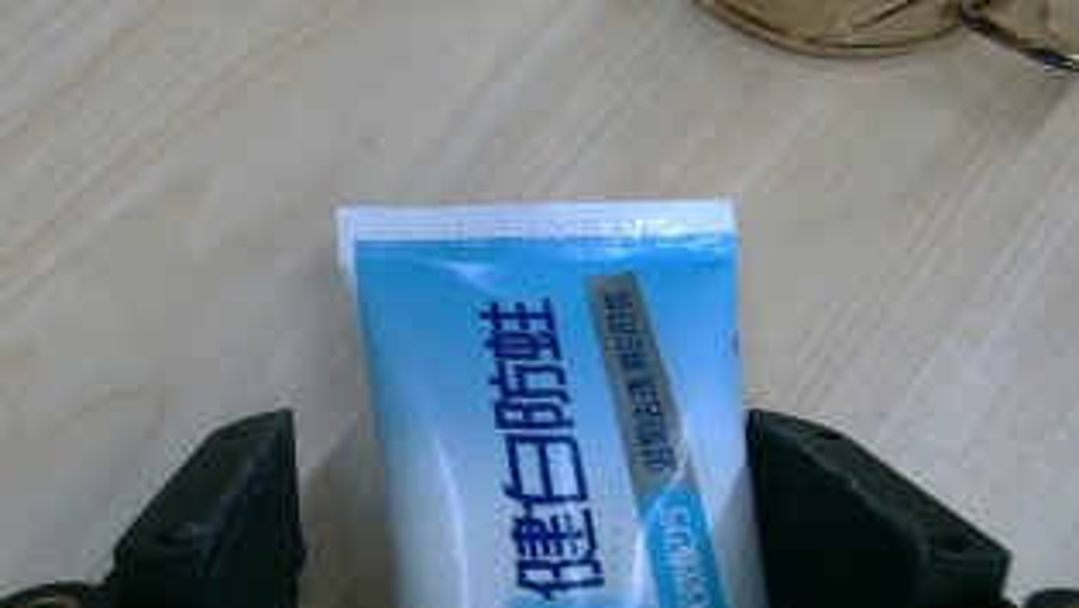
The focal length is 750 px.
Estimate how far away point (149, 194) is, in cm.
12.5
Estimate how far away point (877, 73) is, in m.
0.128
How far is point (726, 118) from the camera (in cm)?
12.6
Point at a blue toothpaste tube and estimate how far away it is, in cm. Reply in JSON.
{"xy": [548, 314], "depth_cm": 10.0}
